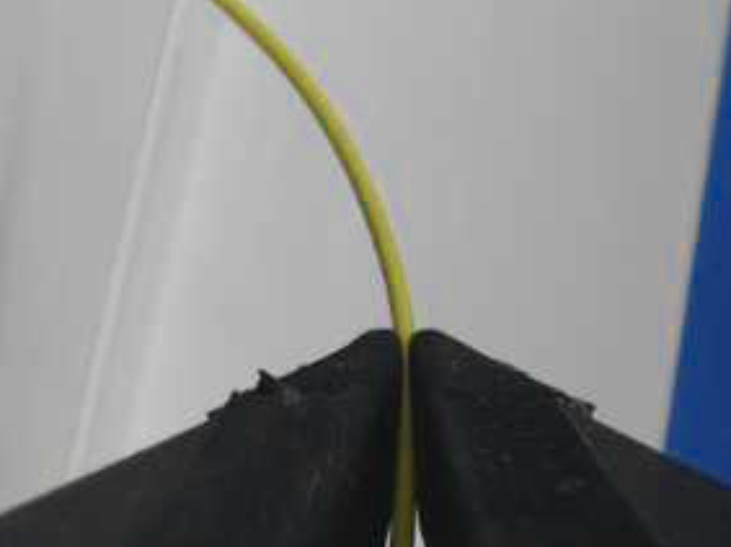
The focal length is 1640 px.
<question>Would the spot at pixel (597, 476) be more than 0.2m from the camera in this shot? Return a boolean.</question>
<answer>False</answer>
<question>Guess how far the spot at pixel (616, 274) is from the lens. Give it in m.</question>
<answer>The camera is 0.25m from the spot at pixel (616, 274).</answer>
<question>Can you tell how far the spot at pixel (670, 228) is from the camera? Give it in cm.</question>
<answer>The camera is 25cm from the spot at pixel (670, 228).</answer>
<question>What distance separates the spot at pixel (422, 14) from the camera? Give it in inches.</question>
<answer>10in, roughly.</answer>
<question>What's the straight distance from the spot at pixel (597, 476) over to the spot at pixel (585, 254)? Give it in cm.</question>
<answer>Somewhere around 15cm.</answer>
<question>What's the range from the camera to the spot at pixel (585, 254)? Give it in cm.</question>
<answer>It's about 25cm away.</answer>
